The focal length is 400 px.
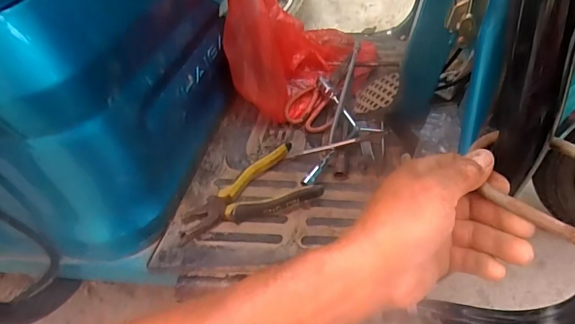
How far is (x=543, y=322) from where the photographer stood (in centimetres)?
35.8

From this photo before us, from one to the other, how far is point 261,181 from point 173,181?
12.4 centimetres

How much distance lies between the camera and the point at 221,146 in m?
0.687

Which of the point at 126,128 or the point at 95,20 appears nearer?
the point at 95,20

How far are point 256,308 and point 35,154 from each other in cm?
33.8

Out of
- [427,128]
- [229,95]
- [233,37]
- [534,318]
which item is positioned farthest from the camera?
[229,95]

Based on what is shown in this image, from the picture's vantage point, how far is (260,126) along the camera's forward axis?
71.2cm

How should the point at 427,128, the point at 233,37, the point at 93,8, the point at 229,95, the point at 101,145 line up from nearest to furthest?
the point at 93,8 → the point at 101,145 → the point at 427,128 → the point at 233,37 → the point at 229,95

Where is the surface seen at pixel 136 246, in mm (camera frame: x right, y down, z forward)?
(-198, 111, 556)

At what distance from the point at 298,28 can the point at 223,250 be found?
0.361 meters

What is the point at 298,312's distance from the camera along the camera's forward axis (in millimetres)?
249

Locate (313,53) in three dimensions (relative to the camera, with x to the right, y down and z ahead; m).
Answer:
(0.051, -0.204, 0.749)

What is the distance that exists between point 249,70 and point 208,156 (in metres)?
0.156

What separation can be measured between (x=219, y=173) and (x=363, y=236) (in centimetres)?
42.1

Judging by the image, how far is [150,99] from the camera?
1.712ft

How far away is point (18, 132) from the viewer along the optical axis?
0.434 m

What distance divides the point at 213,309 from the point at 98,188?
30.4 centimetres

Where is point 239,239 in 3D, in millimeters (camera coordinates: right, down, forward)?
(-62, 102, 541)

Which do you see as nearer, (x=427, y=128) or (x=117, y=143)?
(x=117, y=143)

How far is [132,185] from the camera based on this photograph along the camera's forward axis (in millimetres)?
513

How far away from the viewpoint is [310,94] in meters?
0.717

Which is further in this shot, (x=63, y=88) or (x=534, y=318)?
(x=63, y=88)

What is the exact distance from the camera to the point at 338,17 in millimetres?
1418
